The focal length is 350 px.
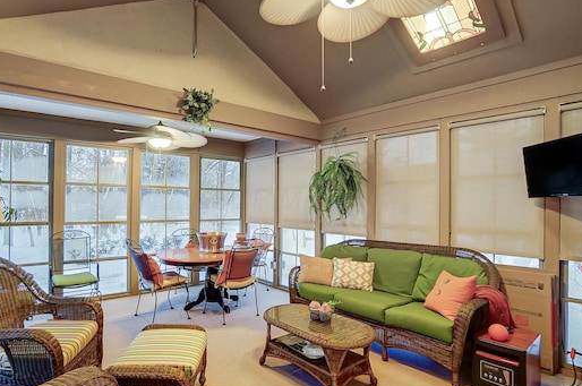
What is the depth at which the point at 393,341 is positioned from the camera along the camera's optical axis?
3215 millimetres

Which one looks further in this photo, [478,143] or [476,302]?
[478,143]

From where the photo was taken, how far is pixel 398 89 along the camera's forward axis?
4109 mm

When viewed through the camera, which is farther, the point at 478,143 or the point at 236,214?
the point at 236,214

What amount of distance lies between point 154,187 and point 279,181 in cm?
208

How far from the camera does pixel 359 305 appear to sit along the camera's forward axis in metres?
3.44

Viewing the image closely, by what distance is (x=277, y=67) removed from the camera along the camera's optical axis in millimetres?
4545

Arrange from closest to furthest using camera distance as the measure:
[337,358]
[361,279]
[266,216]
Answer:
[337,358]
[361,279]
[266,216]

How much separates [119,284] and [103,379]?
3.99 meters

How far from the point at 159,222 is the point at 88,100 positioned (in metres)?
2.87

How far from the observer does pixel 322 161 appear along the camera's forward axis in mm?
5203

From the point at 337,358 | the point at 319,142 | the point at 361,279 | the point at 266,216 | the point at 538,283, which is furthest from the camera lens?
the point at 266,216

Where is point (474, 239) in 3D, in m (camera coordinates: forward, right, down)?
(3.66, 1.82, 0.47)

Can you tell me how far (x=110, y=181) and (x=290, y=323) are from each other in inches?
149

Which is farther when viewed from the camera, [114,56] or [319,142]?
[319,142]

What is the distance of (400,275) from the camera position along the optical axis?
3.82 meters

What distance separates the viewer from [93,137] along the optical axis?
4.93 meters

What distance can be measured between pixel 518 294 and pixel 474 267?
0.39m

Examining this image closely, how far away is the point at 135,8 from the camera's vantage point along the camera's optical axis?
11.4ft

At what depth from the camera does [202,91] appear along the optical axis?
3.86 m

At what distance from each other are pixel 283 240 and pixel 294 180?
1.07 m

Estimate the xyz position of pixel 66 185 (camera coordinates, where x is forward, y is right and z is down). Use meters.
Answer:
(4.74, -3.21, -0.11)

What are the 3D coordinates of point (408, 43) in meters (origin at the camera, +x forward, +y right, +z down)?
(3.59, 1.14, -1.47)
